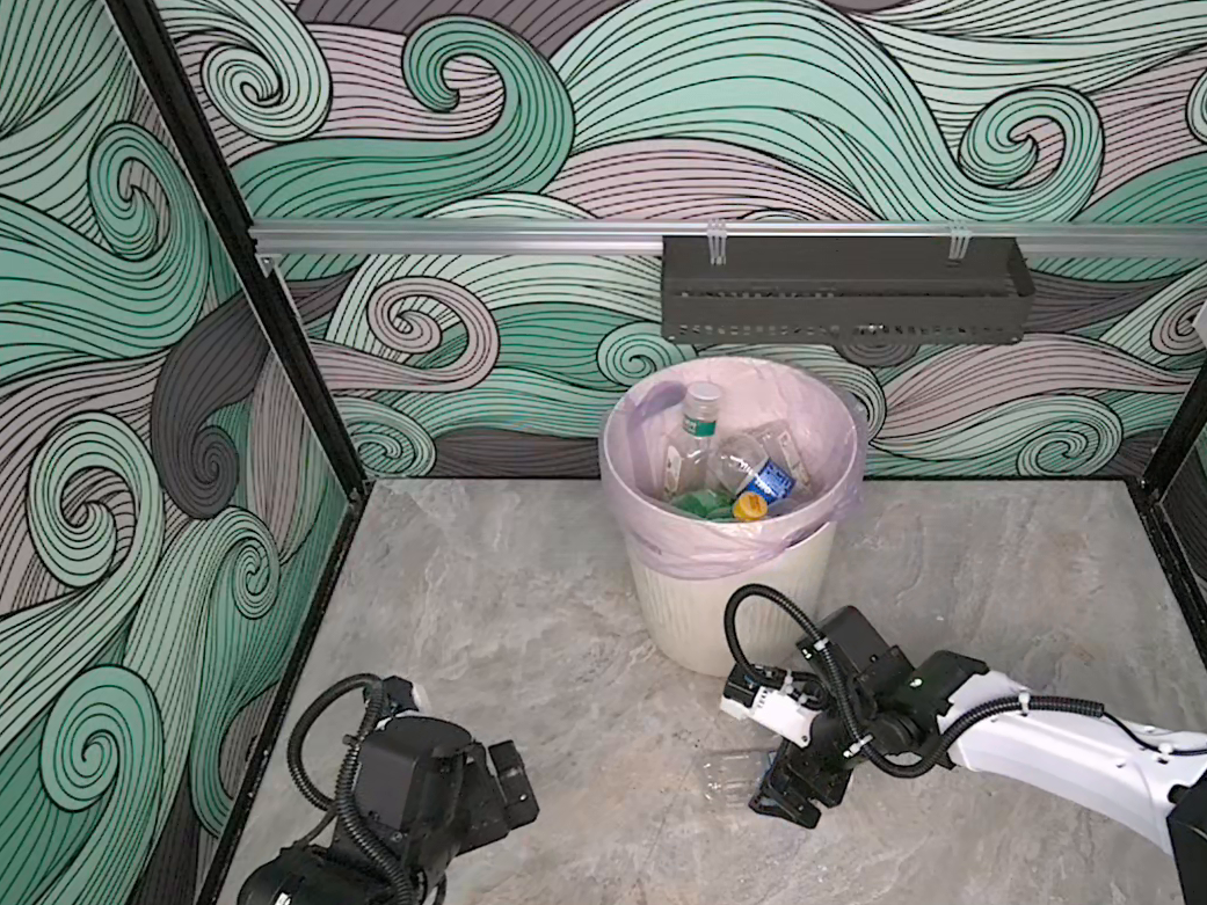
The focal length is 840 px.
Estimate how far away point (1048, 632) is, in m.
1.070
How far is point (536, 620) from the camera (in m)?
1.086
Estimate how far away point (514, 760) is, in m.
0.675
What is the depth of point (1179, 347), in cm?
110.4
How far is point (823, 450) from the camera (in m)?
0.954
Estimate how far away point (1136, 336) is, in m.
1.095
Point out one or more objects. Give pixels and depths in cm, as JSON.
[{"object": "green bottle", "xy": [709, 504], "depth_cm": 92.1}, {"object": "clear bottle green cap", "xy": [696, 468], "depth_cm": 97.1}, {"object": "pink bin liner bag", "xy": [647, 411], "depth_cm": 94.1}]
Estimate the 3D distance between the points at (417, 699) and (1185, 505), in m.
1.073
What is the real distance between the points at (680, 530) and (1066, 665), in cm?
54.5
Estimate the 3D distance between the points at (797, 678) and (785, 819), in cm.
14.2
